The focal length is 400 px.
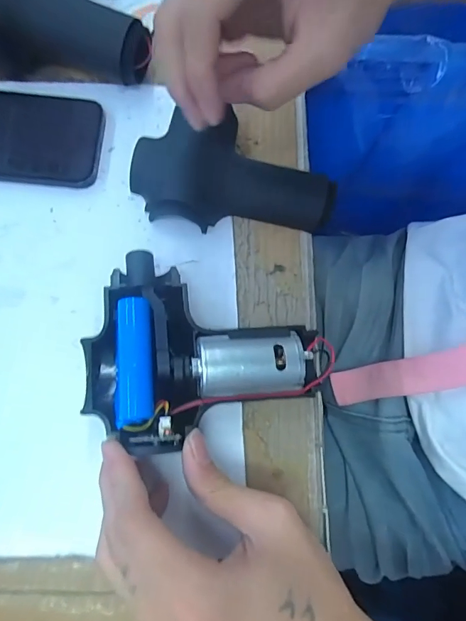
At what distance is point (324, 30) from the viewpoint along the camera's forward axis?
197 millimetres

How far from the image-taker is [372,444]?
0.378m

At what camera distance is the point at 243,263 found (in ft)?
0.921

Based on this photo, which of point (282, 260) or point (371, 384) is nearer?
point (282, 260)

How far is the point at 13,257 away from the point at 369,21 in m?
0.245

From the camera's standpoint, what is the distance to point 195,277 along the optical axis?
272 millimetres

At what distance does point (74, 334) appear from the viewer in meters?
0.253

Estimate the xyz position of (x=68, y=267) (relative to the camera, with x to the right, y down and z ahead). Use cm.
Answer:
(-11.2, -2.9, 26.4)

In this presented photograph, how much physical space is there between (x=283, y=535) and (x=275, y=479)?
5.5cm

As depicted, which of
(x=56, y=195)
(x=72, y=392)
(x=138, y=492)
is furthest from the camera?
(x=56, y=195)

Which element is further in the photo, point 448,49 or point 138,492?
point 448,49

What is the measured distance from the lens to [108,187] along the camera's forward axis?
0.284 metres

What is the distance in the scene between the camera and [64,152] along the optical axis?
28.0cm

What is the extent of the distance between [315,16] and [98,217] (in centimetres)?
17.3

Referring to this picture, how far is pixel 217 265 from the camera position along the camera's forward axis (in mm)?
278

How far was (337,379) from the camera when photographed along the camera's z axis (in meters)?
0.400

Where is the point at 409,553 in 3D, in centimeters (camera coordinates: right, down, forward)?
(15.9, 22.1, 37.8)

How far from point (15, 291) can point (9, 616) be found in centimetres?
18.5

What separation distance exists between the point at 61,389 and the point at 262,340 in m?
0.130

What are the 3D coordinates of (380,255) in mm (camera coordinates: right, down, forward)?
(148, -56, 423)

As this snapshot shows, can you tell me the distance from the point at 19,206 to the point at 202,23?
171mm

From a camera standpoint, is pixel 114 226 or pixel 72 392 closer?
pixel 72 392

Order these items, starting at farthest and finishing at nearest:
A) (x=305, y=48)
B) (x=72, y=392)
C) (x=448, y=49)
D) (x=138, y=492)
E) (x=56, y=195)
(x=448, y=49) → (x=56, y=195) → (x=72, y=392) → (x=305, y=48) → (x=138, y=492)
